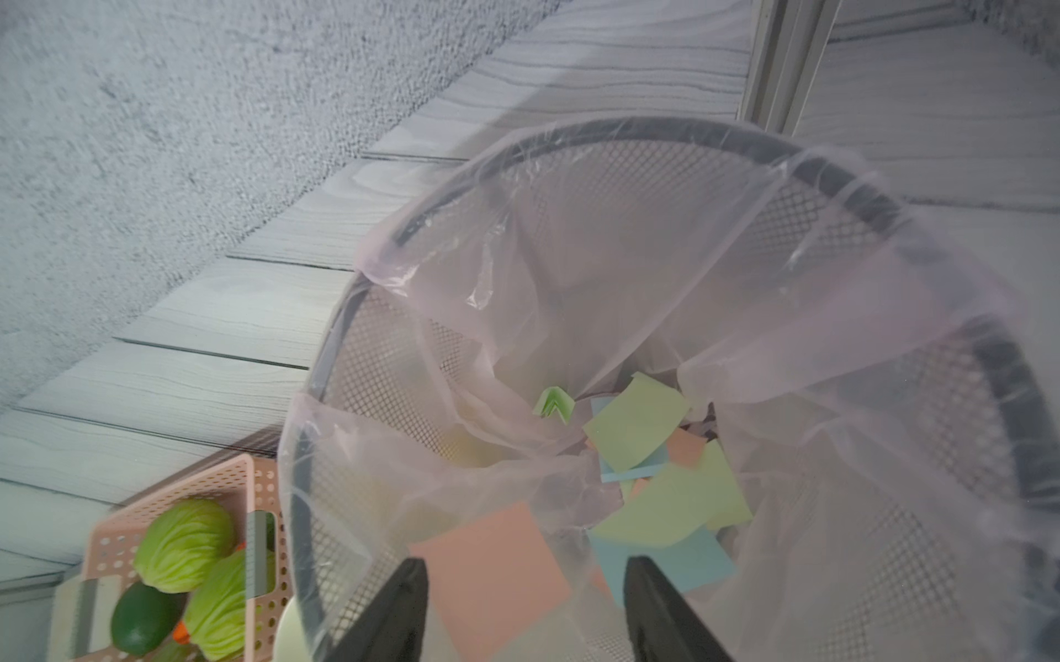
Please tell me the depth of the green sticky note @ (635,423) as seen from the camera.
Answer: 290mm
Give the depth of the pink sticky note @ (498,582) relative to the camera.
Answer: 187mm
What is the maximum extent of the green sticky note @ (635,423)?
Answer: 73mm
